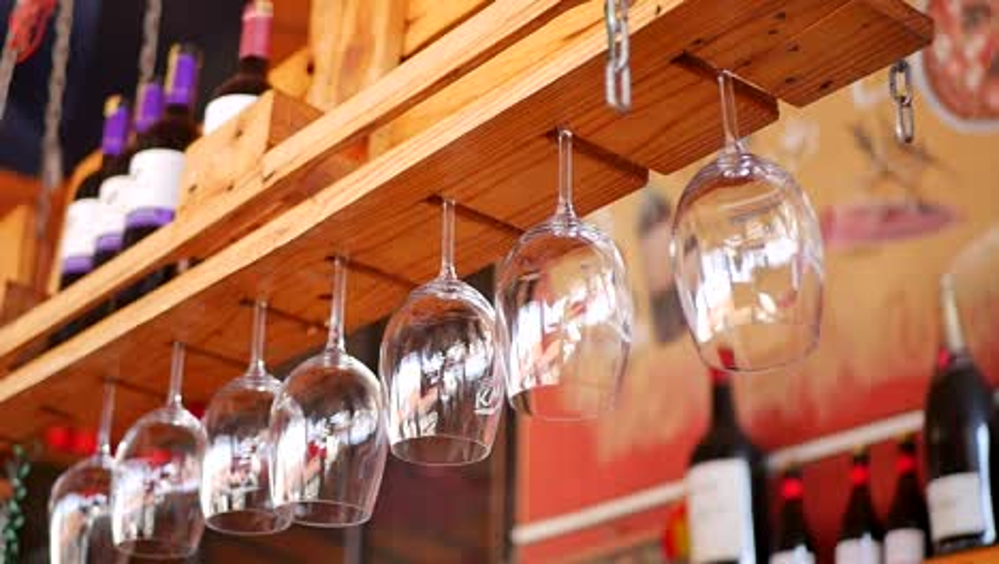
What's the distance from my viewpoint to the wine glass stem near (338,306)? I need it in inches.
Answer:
70.0 in
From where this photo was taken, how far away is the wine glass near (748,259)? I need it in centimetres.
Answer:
150.4 cm
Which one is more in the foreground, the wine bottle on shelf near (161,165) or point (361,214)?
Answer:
point (361,214)
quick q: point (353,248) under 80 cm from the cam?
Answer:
nope
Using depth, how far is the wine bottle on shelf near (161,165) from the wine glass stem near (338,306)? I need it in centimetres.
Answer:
35.7 cm
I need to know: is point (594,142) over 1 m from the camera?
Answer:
yep
